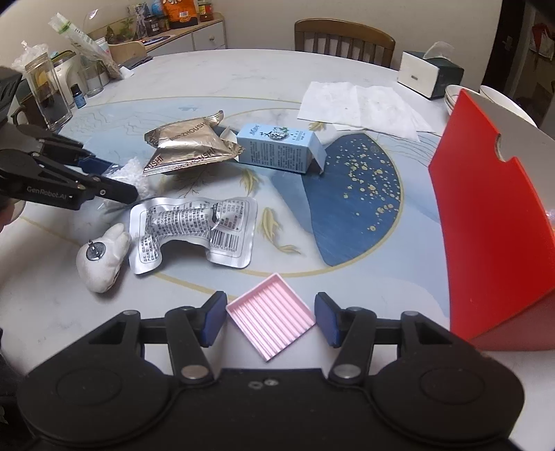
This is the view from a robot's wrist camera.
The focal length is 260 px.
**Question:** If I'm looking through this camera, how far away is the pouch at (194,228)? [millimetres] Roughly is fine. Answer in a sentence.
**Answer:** It's 191 mm away.

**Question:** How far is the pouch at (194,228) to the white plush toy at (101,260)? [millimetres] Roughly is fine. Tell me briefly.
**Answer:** Somewhere around 80 mm.

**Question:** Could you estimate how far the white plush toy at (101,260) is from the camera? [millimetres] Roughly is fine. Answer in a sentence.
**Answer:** It's about 166 mm away.

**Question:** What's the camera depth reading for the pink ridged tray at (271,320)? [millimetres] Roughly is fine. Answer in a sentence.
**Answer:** Its depth is about 151 mm.

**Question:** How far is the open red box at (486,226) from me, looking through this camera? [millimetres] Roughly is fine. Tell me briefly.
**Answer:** 135 mm, roughly.

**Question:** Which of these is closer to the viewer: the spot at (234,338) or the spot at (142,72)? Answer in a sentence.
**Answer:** The spot at (234,338) is closer to the camera.

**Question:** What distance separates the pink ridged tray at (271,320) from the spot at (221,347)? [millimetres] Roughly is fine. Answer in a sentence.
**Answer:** It comes to 39 mm.

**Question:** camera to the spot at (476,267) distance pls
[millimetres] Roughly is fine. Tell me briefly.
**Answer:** Roughly 140 mm.

